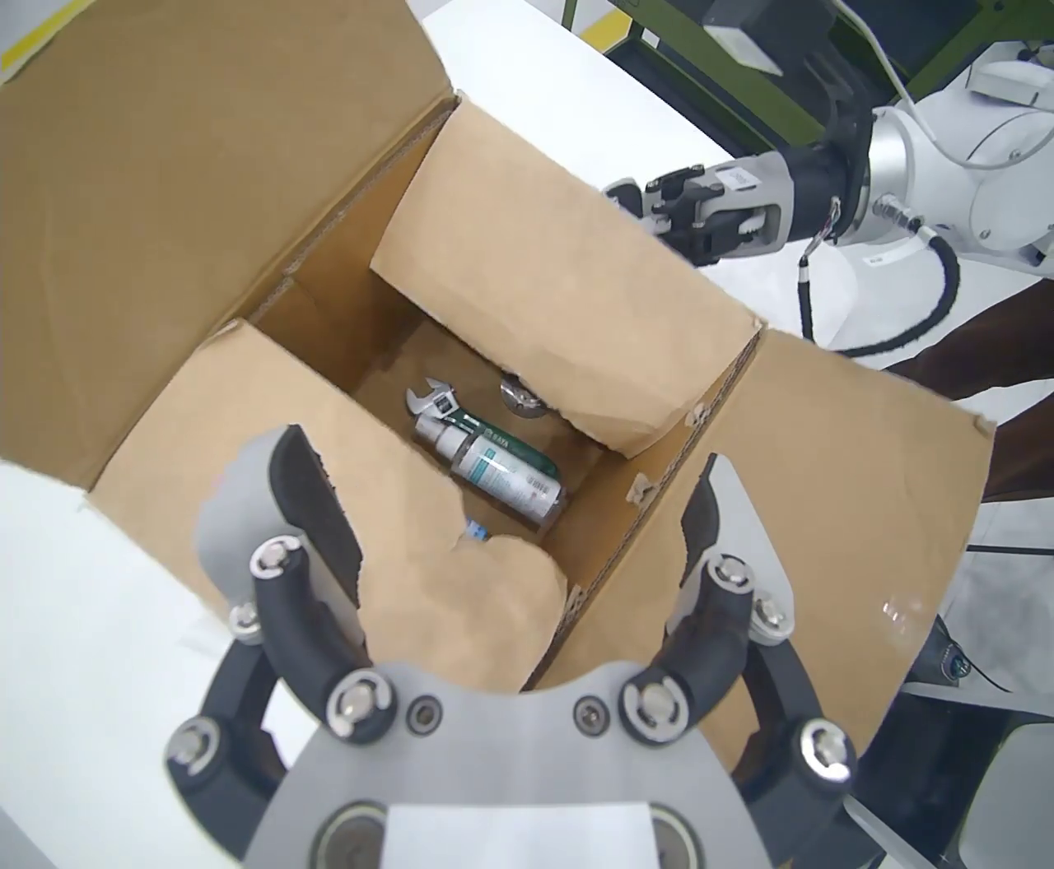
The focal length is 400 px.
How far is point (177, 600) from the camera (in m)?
0.323
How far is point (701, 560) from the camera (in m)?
0.087
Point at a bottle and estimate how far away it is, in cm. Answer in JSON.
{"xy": [504, 478], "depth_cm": 31.4}
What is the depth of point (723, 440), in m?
0.201
